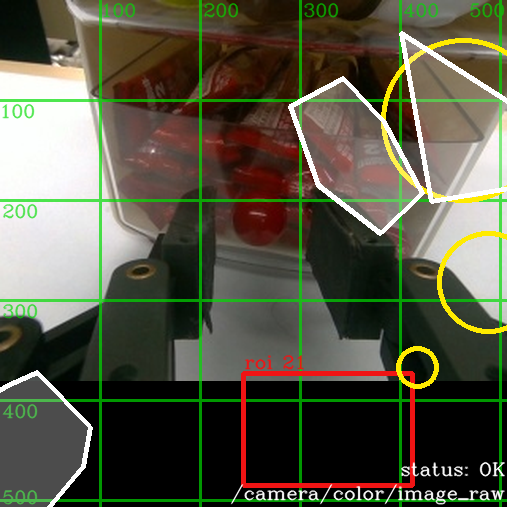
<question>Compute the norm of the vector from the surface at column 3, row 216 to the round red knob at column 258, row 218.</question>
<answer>The distance is about 0.152 metres.</answer>
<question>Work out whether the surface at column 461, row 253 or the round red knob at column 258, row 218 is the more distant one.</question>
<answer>It's the surface at column 461, row 253.</answer>
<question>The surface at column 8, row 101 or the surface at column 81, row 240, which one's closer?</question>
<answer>The nearer one is the surface at column 81, row 240.</answer>
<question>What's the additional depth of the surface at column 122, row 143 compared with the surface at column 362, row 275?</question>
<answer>Just about 0.047 metres.</answer>
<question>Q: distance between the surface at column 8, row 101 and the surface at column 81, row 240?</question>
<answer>They're about 0.193 metres apart.</answer>
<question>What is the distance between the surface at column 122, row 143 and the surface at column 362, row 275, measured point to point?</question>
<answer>Close to 0.091 metres.</answer>
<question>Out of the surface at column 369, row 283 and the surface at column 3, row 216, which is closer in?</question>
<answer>I'd say the surface at column 369, row 283.</answer>
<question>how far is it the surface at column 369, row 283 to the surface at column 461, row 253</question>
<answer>I'd say 0.134 metres.</answer>
